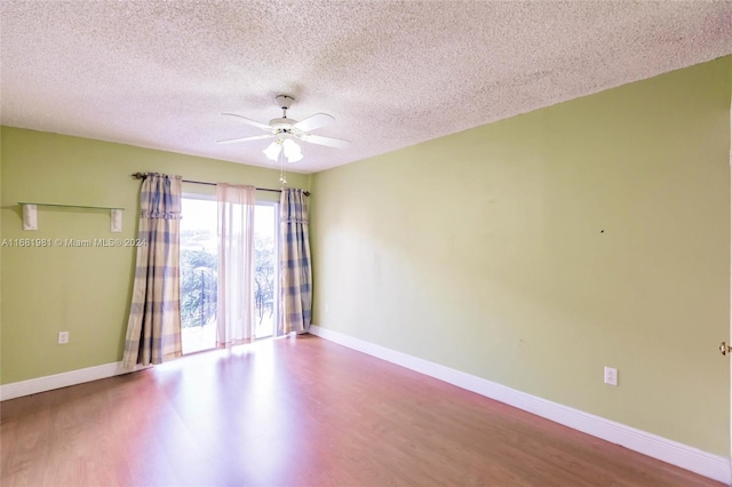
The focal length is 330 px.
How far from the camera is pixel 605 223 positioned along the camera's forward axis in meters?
2.40

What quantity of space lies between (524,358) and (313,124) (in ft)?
8.23

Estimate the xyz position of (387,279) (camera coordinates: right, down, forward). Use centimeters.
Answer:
(26, 44, 407)

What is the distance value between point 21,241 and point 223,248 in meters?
1.82

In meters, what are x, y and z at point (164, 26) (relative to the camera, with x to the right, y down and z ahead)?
(-1.01, -1.08, 1.67)

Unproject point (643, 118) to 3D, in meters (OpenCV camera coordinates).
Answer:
(1.87, -0.84, 2.25)

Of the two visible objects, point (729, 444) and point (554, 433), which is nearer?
point (729, 444)

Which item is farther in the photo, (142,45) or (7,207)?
(7,207)

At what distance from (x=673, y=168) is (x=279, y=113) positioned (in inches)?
112

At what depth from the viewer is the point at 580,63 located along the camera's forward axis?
2049mm

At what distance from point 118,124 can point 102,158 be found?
0.75 metres

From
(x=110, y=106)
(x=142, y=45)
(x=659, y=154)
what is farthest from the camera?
(x=110, y=106)

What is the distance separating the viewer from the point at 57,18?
5.23 feet

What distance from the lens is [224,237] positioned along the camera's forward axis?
14.2ft

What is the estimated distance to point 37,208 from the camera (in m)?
3.16

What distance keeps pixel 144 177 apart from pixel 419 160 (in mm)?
3067

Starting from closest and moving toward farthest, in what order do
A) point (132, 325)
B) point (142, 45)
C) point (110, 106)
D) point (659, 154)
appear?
point (142, 45)
point (659, 154)
point (110, 106)
point (132, 325)

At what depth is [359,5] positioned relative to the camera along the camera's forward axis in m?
1.51

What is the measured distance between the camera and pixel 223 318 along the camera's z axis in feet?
14.0

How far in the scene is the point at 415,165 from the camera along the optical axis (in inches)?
147

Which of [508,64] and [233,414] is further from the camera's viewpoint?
[233,414]

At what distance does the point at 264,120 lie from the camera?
2.95 metres

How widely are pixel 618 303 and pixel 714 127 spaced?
1.21m
